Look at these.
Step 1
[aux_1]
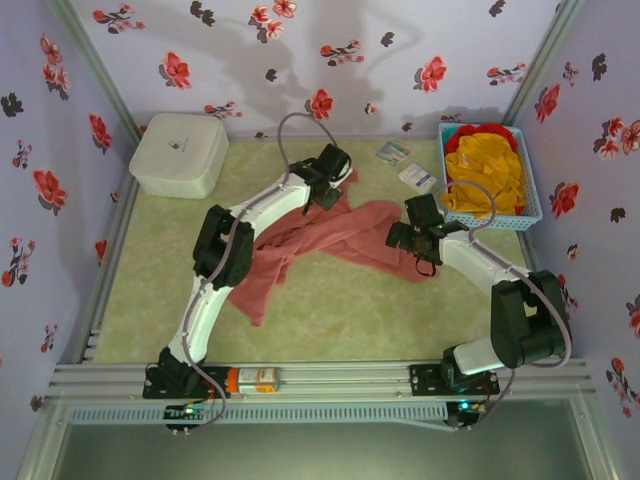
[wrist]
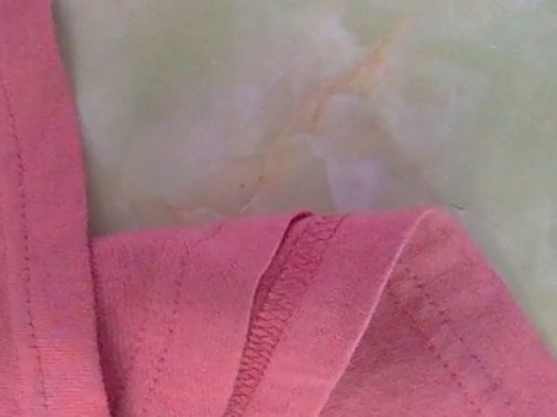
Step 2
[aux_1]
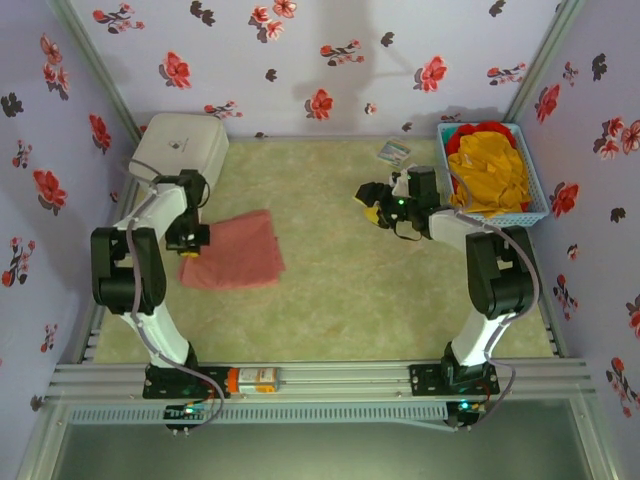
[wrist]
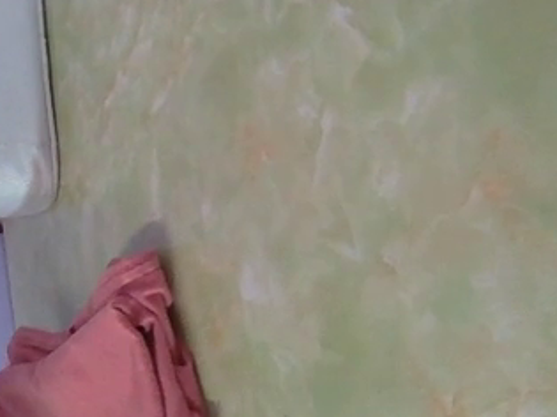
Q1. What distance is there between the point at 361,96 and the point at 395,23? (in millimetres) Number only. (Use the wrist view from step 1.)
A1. 17

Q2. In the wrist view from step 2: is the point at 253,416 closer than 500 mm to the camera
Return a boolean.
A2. True

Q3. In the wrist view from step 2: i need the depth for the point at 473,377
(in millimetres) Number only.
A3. 198

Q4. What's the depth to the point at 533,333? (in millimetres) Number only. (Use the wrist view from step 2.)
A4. 181

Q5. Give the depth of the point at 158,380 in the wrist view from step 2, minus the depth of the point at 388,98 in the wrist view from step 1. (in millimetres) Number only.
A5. 187

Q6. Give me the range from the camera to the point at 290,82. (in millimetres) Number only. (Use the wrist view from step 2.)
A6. 258

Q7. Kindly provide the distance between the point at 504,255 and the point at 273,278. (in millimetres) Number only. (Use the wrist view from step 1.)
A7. 49

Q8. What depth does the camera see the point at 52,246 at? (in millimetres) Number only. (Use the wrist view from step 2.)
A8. 542

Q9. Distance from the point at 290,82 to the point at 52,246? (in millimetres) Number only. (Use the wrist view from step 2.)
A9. 349

